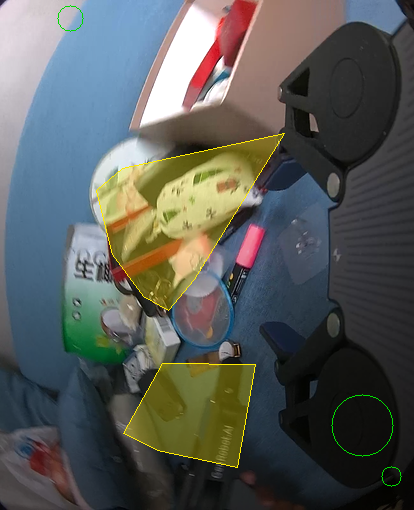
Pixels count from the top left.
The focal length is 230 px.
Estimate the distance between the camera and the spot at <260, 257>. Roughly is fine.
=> 24 cm.
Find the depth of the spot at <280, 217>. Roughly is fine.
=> 22 cm.
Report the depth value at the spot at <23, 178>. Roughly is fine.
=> 34 cm.
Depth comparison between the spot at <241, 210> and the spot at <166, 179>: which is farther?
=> The spot at <166, 179>.
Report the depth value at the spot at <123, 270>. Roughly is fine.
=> 27 cm.
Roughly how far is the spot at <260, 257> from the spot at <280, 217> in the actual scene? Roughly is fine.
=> 4 cm.
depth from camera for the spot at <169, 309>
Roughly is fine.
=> 31 cm.
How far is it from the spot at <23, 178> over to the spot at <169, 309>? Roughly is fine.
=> 37 cm.
